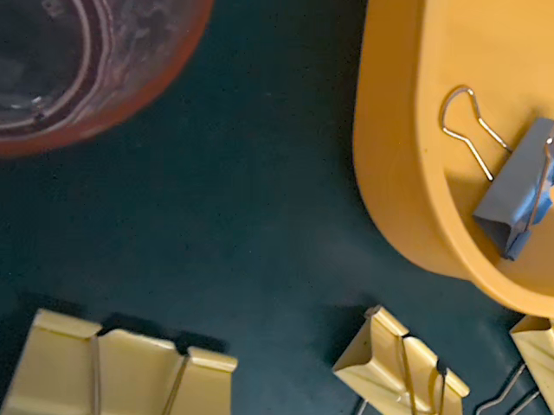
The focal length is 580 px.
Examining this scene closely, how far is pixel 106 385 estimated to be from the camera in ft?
0.538

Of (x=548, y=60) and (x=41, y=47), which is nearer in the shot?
(x=41, y=47)

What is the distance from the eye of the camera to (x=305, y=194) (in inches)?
7.82

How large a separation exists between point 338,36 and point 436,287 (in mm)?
88

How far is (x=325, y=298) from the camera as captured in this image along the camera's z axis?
0.653 feet

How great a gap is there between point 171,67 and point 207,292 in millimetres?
91

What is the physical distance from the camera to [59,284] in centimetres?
17.7

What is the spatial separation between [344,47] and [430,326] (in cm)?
9.7

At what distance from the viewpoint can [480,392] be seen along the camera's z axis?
0.217 metres

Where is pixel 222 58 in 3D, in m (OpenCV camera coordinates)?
(-0.012, -0.040, 0.194)

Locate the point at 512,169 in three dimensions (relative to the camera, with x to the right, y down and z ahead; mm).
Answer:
(89, -15, 212)

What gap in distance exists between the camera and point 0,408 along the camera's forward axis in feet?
0.563

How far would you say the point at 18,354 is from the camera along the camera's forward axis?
6.82 inches

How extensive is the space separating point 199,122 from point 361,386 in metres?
0.090

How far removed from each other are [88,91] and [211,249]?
0.048m

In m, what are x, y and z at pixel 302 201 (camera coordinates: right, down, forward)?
(0.010, -0.002, 0.198)

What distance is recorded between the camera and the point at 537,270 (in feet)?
0.731

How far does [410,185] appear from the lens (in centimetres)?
14.8

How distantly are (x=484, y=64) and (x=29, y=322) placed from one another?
0.166 m
